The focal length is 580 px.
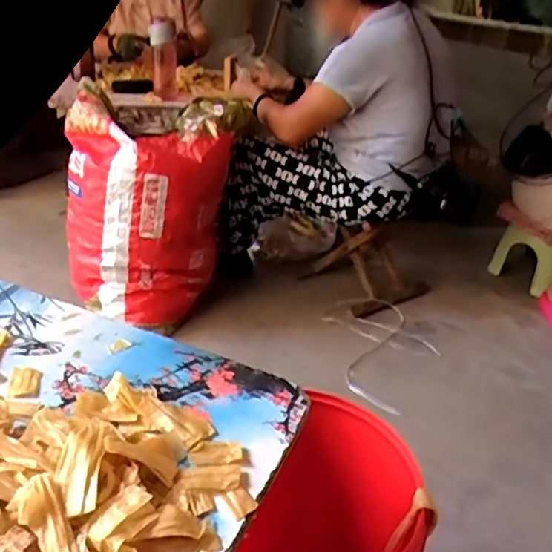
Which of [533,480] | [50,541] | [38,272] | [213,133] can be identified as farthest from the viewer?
[38,272]

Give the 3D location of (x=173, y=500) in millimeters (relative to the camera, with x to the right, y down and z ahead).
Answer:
(-80, 175, 452)

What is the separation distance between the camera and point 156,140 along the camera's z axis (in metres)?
1.236

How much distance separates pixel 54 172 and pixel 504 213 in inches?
54.91

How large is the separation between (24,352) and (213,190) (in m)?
0.798

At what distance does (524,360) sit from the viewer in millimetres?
1393

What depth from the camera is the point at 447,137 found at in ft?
4.346

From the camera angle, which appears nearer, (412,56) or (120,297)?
(412,56)

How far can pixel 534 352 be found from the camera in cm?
142.6

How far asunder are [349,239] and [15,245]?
0.922 m

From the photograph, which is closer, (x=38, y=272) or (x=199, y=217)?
(x=199, y=217)

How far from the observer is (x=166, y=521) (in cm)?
41.5

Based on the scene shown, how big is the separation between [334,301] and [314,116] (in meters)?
0.483

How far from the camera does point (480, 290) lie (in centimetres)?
166.9

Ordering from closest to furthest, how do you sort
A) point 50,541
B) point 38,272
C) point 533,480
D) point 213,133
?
point 50,541 < point 533,480 < point 213,133 < point 38,272

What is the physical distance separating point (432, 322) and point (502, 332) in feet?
0.568

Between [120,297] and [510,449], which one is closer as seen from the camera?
[510,449]

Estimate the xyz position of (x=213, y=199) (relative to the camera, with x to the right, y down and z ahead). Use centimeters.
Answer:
(-14.8, -18.1, 136.6)

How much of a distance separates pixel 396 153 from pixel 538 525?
2.572 ft

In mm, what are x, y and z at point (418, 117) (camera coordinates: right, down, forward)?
(306, -340, 1243)

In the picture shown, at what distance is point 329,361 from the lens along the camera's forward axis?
1.425 m

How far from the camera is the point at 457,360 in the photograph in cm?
137.7

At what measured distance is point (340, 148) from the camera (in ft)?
4.477
